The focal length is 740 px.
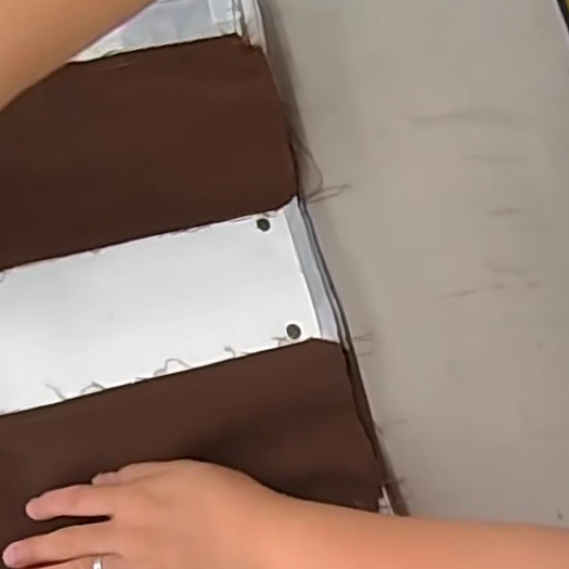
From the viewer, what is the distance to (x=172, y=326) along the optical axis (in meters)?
0.44

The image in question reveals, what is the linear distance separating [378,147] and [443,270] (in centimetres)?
9.5

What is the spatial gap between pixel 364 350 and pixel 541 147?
0.18 metres

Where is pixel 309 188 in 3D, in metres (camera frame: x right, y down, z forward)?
(0.015, -0.063, 0.505)

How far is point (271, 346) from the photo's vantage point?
0.44m

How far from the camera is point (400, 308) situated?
483 mm

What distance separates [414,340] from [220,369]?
0.13m

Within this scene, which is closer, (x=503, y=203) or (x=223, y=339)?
(x=223, y=339)

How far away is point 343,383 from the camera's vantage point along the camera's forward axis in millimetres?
433

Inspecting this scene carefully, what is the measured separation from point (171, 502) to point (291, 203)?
0.674 ft

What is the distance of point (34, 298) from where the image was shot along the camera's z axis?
1.444 ft

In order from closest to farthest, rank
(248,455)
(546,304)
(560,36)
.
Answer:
(248,455) → (546,304) → (560,36)

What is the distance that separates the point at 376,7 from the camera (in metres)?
0.55

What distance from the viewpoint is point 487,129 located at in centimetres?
52.2

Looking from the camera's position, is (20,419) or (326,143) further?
(326,143)

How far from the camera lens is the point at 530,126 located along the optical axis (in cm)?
52.1

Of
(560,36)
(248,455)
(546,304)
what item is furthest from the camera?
(560,36)

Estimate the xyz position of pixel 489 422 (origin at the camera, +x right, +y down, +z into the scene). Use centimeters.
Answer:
(12.6, 8.7, 46.9)

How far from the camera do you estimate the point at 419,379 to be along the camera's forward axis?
1.546ft

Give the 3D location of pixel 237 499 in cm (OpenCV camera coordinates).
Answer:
(-2.4, 11.1, 37.2)

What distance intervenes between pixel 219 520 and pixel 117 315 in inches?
5.65

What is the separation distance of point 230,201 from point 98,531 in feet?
0.70

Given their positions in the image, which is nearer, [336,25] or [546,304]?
[546,304]
